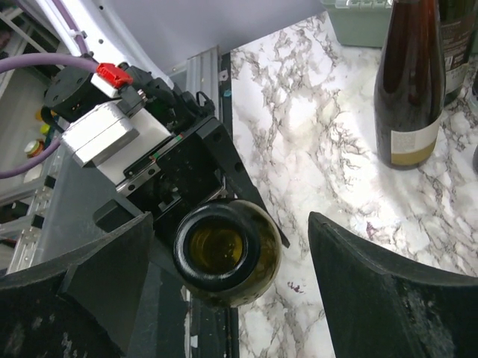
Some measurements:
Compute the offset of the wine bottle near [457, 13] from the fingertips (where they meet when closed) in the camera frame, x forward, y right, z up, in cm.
(16.8, 24.2, 20.3)
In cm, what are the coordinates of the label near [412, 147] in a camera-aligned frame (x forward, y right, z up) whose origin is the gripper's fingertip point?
(22.0, 22.3, 6.2)
